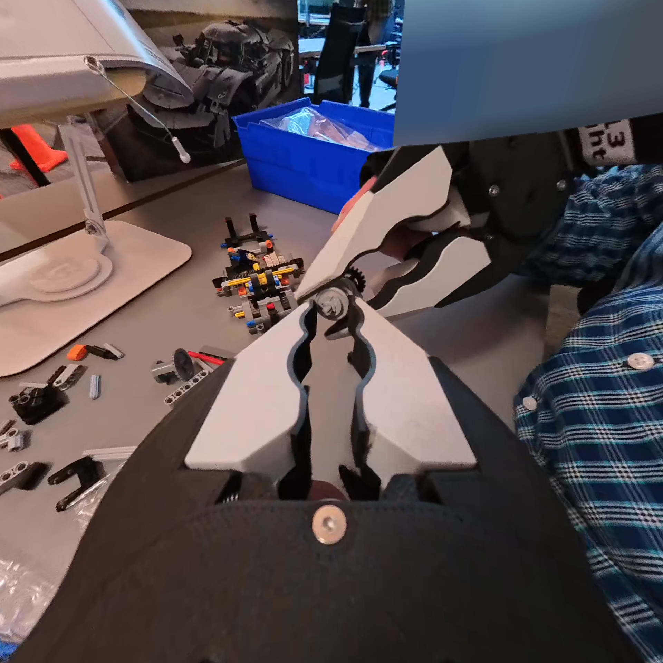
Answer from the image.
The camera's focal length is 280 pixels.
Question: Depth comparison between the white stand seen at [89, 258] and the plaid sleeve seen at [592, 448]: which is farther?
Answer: the white stand

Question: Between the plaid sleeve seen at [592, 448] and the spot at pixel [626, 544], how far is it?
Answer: 0.044 m

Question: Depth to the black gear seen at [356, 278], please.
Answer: 0.167 m

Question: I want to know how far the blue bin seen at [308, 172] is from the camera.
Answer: 0.419 m

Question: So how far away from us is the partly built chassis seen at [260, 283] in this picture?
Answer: 0.296 m

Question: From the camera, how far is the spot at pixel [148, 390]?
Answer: 0.235 m

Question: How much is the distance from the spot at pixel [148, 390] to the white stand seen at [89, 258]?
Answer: 0.206 m

